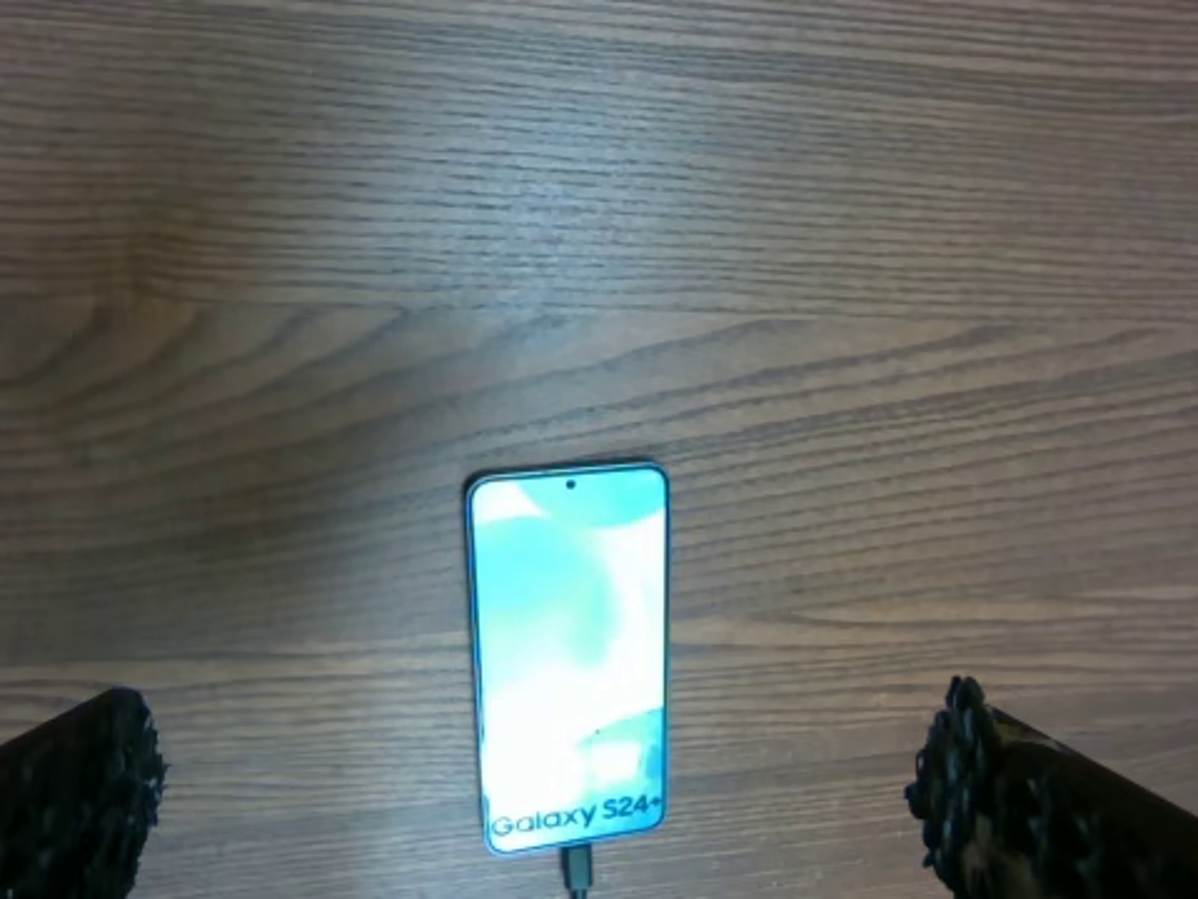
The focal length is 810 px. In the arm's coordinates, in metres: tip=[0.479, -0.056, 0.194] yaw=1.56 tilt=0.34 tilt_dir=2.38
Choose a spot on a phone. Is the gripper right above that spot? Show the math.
Phone: pixel (565, 525)
Spot straight below the gripper: (420, 429)
Offset right in the image ≈ 0.050 m
Offset up in the image ≈ -0.035 m
Image right, in the arm's axes = (cos(yaw), sin(yaw)) = (cos(1.56), sin(1.56)) = (0.011, 1.000)
Image up, in the arm's axes = (-sin(yaw), cos(yaw)) = (-1.000, 0.011)
Move = offset right × image right + offset up × image up = 0.050 × (0.011, 1.000) + (-0.035) × (-1.000, 0.011) = (0.036, 0.050) m
Goal = tip + move = (0.479, -0.056) + (0.036, 0.050) = (0.515, -0.006) m
Distance to move = √(0.036² + 0.050²) = 0.062 m
Lined up (within 0.02 m)? 0.062 ≥ 0.02, so no
